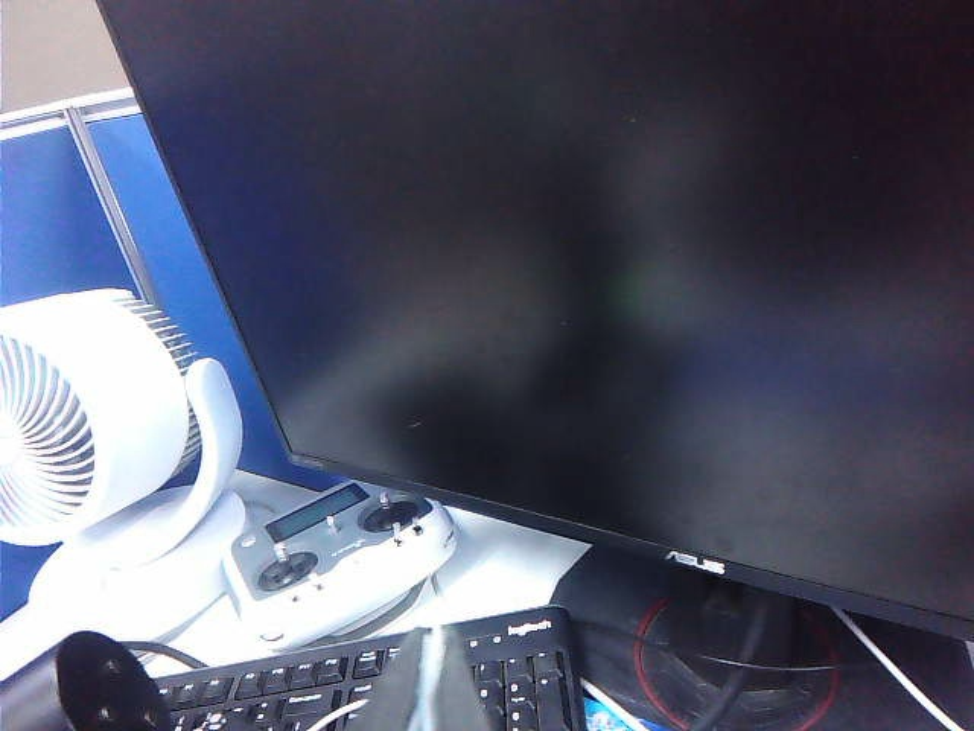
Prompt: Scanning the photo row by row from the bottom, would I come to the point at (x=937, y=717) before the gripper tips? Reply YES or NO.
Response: YES

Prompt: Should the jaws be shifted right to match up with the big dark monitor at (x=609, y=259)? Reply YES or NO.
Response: YES

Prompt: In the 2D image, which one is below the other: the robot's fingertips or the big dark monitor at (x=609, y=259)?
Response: the robot's fingertips

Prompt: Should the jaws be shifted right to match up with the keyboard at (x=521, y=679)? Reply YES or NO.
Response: YES

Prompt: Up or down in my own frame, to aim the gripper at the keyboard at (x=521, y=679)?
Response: down

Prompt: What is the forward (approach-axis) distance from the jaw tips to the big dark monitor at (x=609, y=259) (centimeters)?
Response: 20.3 centimeters

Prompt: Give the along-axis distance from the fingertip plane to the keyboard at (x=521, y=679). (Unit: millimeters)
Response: 205 millimeters

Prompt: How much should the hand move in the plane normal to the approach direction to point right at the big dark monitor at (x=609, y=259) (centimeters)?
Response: 5.1 centimeters to the right and 3.0 centimeters down

